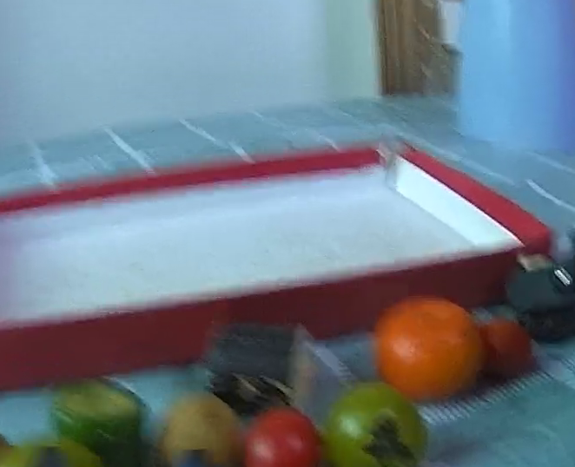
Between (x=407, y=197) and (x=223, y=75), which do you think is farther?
(x=223, y=75)

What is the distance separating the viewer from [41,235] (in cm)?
40.9

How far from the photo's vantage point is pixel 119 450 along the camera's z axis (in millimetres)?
196

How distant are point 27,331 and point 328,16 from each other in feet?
3.708

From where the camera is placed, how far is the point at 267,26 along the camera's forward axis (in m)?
1.239

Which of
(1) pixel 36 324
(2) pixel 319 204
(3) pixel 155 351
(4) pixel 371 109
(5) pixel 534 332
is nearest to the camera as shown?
(1) pixel 36 324

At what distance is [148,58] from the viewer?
4.002 feet

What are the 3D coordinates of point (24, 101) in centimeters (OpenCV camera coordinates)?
(-51.1, -27.3, 120.1)

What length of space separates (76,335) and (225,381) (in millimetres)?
65

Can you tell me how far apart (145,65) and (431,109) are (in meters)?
0.623

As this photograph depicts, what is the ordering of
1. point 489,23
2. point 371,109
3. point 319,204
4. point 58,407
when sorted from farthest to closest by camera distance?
point 371,109 > point 489,23 > point 319,204 > point 58,407

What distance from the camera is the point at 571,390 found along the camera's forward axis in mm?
254

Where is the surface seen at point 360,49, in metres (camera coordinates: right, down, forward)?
(0.160, -0.369, 1.278)

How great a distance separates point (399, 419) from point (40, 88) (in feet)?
3.880

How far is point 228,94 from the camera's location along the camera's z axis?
127.0cm

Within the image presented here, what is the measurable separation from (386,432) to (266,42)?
1147 millimetres

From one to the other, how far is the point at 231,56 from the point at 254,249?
3.053 ft

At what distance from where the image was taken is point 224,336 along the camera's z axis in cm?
23.9

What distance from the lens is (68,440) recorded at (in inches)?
7.49

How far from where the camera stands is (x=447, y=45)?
1.198 metres

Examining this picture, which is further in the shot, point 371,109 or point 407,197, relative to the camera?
point 371,109

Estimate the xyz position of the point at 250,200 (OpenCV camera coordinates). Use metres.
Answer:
(-0.026, -0.024, 0.458)

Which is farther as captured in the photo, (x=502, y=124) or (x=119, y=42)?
(x=119, y=42)
